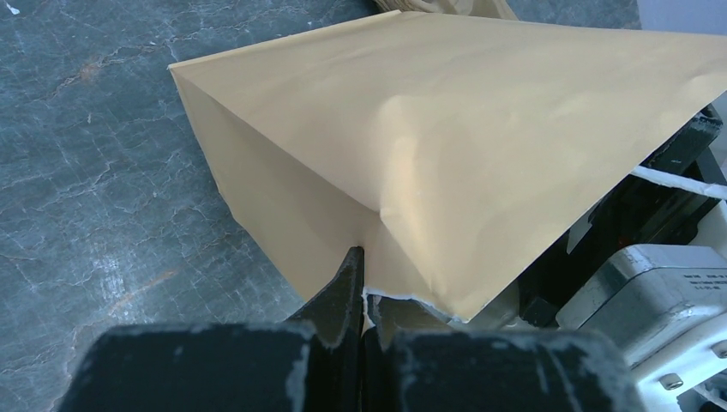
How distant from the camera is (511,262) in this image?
10.1 centimetres

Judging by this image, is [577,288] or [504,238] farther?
[577,288]

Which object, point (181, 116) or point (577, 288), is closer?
point (577, 288)

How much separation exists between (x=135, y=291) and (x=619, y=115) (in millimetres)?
332

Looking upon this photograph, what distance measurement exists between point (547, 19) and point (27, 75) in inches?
23.77

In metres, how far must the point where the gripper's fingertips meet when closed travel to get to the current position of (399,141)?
0.047

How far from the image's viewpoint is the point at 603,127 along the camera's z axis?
14.2 cm

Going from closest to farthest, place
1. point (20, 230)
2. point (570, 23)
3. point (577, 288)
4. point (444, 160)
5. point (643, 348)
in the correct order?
point (643, 348), point (444, 160), point (577, 288), point (20, 230), point (570, 23)

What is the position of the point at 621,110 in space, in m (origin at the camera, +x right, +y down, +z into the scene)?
(0.103, -0.039, 0.149)

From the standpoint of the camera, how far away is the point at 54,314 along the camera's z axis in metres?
0.264

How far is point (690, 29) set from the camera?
64.0 centimetres

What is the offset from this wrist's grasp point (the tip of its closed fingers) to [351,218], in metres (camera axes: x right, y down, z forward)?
(-0.005, -0.014, -0.014)

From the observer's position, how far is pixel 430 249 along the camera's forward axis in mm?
107

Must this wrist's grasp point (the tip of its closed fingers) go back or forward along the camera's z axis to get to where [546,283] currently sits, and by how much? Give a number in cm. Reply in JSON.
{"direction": "forward", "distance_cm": 4.1}

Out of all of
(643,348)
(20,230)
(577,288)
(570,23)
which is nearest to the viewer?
(643,348)

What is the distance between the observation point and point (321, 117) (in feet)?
0.554

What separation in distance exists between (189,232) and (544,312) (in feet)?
0.885

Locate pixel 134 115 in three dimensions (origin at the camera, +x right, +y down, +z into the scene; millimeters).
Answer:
(-188, -73, 293)

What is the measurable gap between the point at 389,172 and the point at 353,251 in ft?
0.104

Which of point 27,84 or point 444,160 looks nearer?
point 444,160

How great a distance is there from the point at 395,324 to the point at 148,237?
0.284m

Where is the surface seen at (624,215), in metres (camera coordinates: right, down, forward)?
(0.120, 0.004, 0.174)

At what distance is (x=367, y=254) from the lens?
130 millimetres

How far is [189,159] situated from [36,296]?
14.3 cm

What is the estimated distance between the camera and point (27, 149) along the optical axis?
0.262m

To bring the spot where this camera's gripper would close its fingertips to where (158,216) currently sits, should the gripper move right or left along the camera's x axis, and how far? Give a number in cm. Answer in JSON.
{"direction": "left", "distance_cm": 16.9}

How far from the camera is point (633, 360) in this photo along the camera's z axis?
10.5cm
